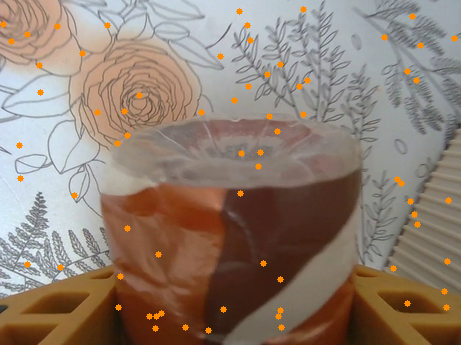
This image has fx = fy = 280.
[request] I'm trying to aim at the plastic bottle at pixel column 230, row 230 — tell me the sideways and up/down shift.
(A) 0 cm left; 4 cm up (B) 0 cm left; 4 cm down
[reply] (A) 0 cm left; 4 cm up
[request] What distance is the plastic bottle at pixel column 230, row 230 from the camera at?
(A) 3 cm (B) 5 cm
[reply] (B) 5 cm
